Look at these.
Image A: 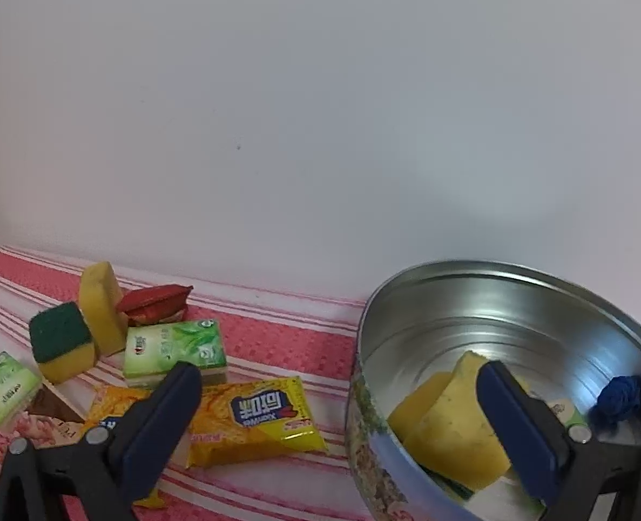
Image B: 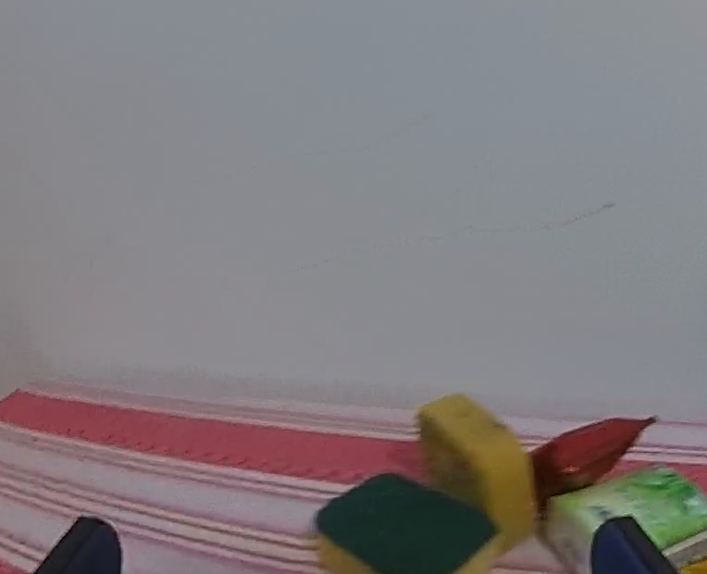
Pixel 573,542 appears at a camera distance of 210 mm.
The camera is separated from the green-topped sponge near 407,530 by 217 mm.
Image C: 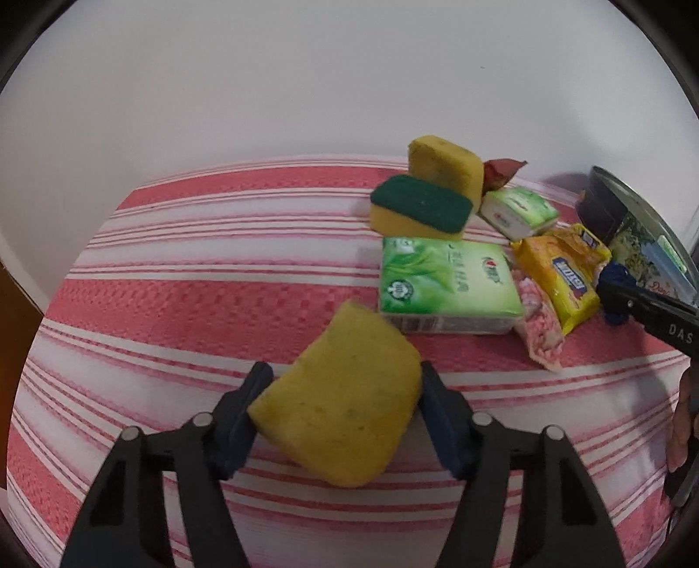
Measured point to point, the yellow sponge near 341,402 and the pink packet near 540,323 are 103 mm apart.
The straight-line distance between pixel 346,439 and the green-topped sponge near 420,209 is 142 mm.
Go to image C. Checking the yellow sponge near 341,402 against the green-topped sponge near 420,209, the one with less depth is the yellow sponge.
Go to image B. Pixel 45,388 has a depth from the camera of 439 mm.
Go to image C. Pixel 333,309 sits 145 mm from the camera.
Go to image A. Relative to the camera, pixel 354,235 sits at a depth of 299 mm.
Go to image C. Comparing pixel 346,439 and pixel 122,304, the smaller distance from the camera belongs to pixel 346,439.
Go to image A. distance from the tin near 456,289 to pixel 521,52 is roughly 217 mm
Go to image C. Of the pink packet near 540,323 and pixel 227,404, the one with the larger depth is the pink packet near 540,323.
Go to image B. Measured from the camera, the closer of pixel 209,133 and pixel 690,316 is pixel 690,316.
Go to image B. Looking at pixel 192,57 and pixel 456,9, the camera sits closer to pixel 456,9.
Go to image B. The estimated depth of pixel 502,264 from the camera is 342 mm.
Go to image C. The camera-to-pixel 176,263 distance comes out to 172 mm.
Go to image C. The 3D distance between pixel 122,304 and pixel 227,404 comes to 143 mm.
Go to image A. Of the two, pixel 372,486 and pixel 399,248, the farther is pixel 399,248.
